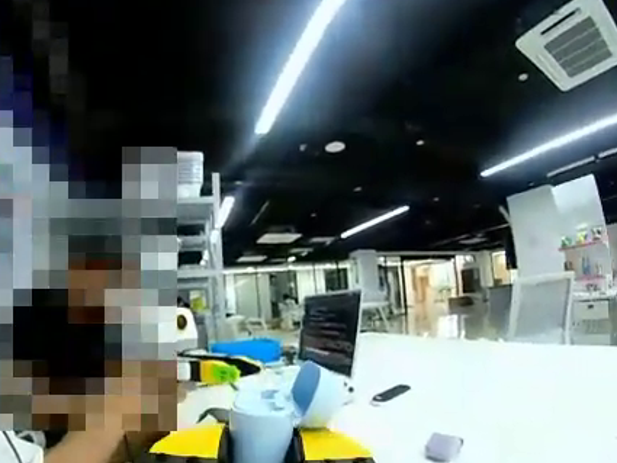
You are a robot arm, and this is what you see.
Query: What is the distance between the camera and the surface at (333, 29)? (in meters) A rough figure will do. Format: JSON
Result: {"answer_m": 1.8}
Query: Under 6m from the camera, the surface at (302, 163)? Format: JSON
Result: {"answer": true}
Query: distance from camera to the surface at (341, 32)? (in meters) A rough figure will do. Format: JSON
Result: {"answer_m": 1.8}
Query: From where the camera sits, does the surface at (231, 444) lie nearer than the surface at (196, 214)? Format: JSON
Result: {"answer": true}
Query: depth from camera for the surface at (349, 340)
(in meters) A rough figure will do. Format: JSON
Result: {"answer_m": 0.7}
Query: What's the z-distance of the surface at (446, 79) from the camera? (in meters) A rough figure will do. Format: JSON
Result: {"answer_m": 2.2}
